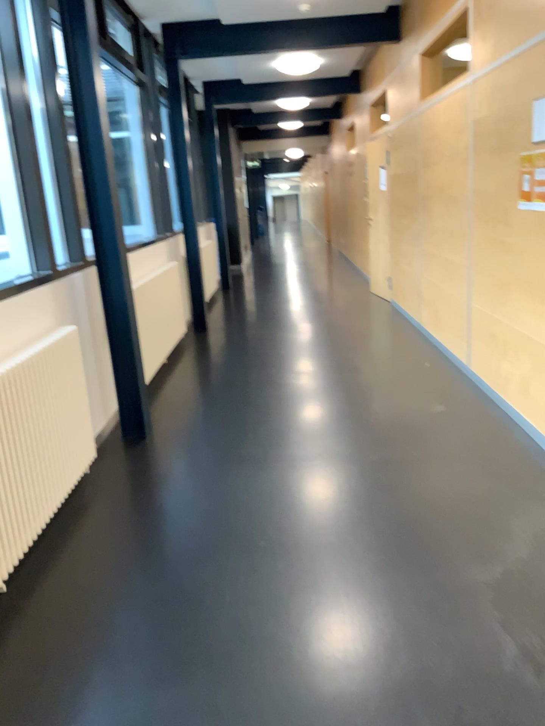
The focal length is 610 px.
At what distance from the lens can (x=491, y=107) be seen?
150 inches

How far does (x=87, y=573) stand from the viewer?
2.44m

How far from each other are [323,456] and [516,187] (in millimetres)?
1839

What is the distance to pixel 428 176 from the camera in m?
5.00

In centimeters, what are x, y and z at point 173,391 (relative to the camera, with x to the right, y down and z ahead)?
(-77, 28, 475)

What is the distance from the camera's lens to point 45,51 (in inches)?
138

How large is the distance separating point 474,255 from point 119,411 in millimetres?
2510

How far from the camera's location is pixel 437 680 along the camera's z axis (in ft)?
5.87

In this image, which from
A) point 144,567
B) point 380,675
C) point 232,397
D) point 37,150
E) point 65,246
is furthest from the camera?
point 232,397

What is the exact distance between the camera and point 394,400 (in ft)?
13.5

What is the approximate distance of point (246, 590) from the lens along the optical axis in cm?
228

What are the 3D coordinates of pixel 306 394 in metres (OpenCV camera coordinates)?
(0.25, 0.28, 4.35)

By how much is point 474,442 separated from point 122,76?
2.91m

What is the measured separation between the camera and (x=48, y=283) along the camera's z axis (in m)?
3.04

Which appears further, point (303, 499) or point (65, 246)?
point (65, 246)

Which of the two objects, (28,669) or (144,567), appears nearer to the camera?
(28,669)

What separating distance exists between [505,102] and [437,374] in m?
1.94

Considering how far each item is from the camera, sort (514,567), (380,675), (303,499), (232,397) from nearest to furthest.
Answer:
(380,675) < (514,567) < (303,499) < (232,397)

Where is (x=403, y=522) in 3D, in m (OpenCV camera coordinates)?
(0.58, 0.73, 2.65)

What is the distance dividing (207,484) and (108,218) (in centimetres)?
162

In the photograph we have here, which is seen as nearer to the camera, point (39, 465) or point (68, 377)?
point (39, 465)

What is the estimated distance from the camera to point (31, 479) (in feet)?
8.24

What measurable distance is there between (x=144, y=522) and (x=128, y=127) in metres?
2.24
